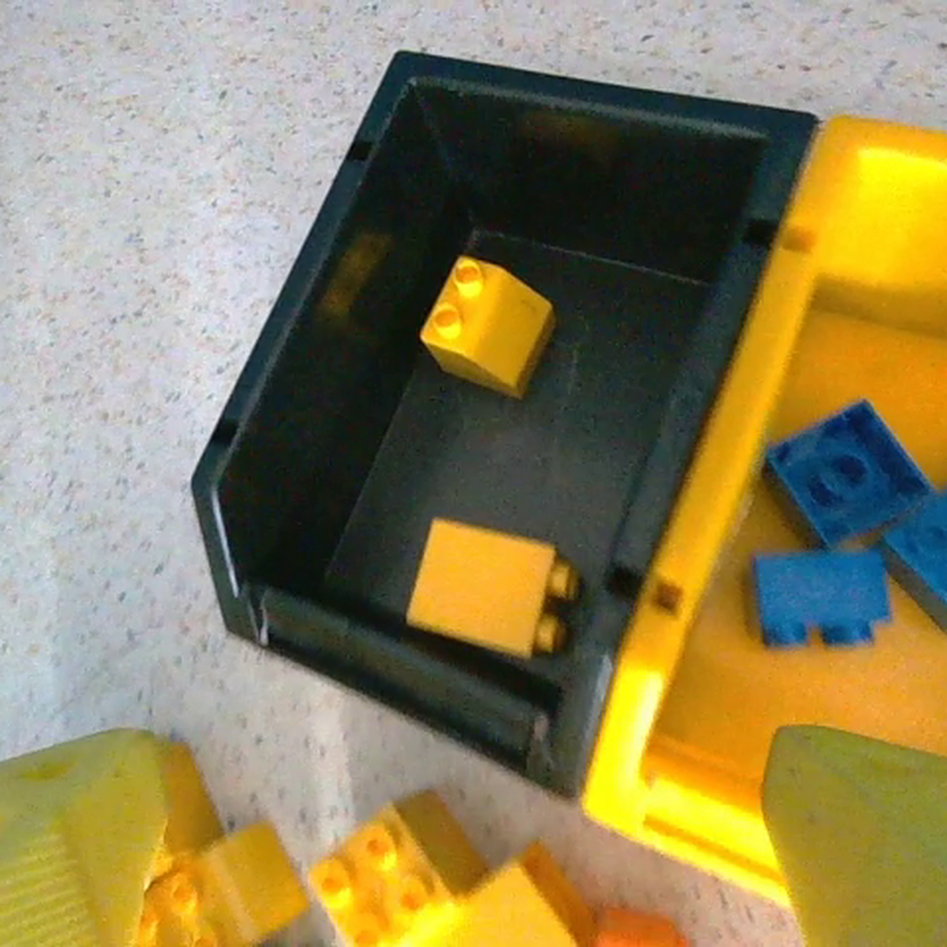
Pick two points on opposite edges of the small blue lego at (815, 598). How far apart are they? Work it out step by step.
Real span ~ 3.1 cm
Edges: (759, 600), (887, 596)
Apparent span = sqrt((887 - 759)**2 + (600 - 596)**2) = 128 px
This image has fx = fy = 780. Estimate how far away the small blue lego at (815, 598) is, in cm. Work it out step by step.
Distance from the camera = focal length * real span / apparent span = 780 * 3.1 / 128 = 18.9 cm
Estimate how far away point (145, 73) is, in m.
0.37
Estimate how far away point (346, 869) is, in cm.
20.8
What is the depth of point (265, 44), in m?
0.35
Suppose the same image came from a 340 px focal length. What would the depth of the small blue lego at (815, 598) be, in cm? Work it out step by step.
Distance from the camera = focal length * real span / apparent span = 340 * 3.1 / 128 = 8.2 cm
